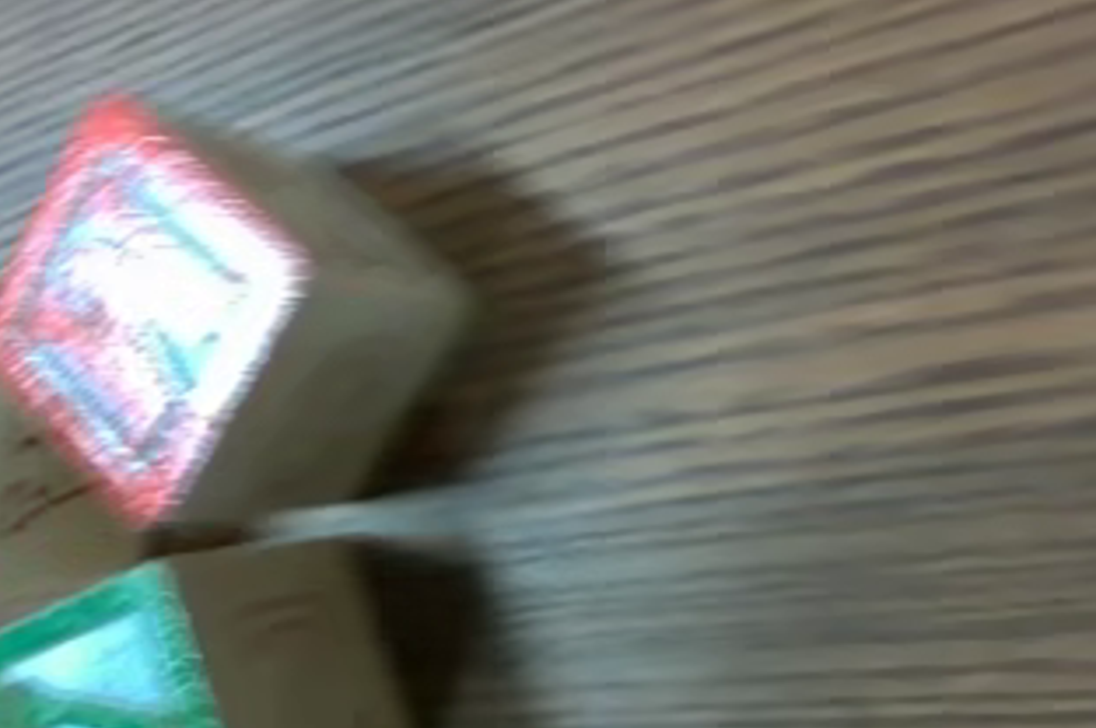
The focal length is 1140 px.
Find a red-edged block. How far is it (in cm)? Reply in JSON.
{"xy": [222, 327], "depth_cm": 10.0}
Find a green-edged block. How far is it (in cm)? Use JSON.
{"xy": [96, 712], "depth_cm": 10.9}
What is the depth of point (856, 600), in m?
0.109
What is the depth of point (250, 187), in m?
0.105
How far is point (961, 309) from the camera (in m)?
0.104
